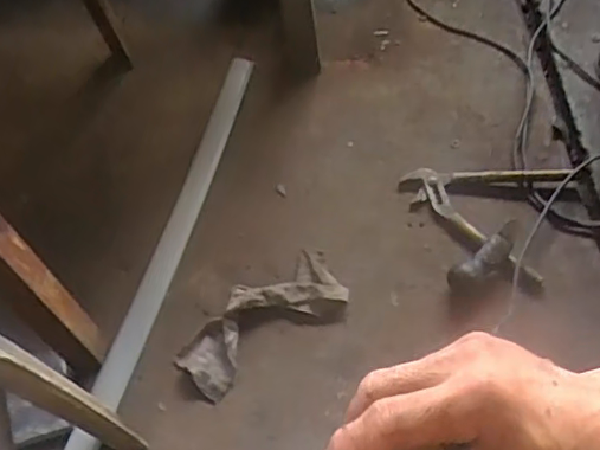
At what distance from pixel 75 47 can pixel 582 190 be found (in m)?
0.826

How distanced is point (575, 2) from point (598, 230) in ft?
1.505

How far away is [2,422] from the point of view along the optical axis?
77.4cm

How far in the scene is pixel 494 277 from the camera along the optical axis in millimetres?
821

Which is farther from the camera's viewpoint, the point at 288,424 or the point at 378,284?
the point at 378,284

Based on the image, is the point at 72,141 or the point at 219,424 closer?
the point at 219,424

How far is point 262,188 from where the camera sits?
0.956 meters

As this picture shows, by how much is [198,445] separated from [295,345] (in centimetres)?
15.7

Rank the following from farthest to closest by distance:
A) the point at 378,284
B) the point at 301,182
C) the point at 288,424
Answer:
the point at 301,182 > the point at 378,284 > the point at 288,424

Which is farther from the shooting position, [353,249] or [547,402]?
[353,249]

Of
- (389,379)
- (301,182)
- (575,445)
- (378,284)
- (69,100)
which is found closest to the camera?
(575,445)

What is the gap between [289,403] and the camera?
31.26 inches

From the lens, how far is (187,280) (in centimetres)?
90.3

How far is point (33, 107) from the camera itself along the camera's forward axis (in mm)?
1025

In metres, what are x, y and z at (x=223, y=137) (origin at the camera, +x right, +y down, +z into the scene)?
(-0.118, -0.135, 1.059)

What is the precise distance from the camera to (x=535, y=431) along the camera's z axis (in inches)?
10.34

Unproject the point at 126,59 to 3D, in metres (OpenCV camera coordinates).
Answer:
(-0.279, -0.267, 1.111)

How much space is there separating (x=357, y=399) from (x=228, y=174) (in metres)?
0.698

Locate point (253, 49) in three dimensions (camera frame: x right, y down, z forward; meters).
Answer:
(-0.072, -0.280, 1.079)

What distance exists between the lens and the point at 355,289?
0.862m

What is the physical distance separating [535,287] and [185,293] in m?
0.447

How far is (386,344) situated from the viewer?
820 mm

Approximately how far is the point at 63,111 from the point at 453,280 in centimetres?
63.5
